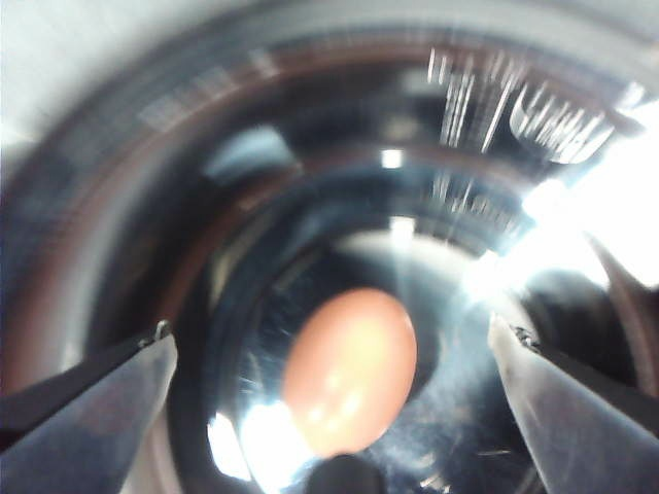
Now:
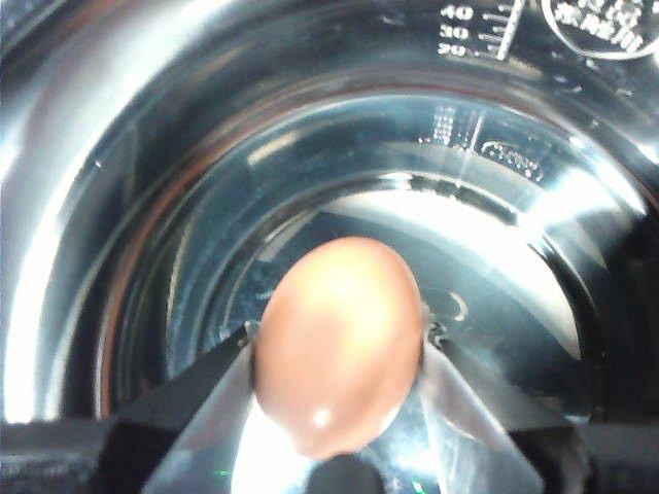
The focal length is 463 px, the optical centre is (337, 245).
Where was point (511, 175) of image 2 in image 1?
[490, 229]
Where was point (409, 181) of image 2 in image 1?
[410, 228]
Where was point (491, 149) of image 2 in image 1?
[475, 209]
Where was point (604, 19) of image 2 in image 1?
[551, 131]
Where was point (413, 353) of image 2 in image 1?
moved
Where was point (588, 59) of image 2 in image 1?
[542, 154]
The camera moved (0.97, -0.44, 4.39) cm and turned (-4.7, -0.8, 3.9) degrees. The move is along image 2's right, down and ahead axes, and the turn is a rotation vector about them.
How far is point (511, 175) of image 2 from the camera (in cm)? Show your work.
Match in image 1: (490, 229)
Lens distortion: small
Corrected for the turn = (490, 229) rotated by (4.7, 0.8, -3.9) degrees = (496, 180)
Disparity in x = 496 - 511 = -15 px
Pixels from centre = 496 - 337 = 159 px
Depth = (focal length · move right - pixels from centre · move ahead) / disparity = (463 · 0.97 - 159 · 4.39) / (-15) = (449.11 - 698.01) / (-15) = -248.9 / (-15) = 16.6 cm
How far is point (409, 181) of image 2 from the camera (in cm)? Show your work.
Match in image 1: (410, 228)
Lens distortion: small
Corrected for the turn = (410, 228) rotated by (4.7, 0.8, -3.9) degrees = (415, 185)
Disparity in x = 415 - 409 = 6 px, too small to triangulate
Estimated depth ≈ 18.1 cm
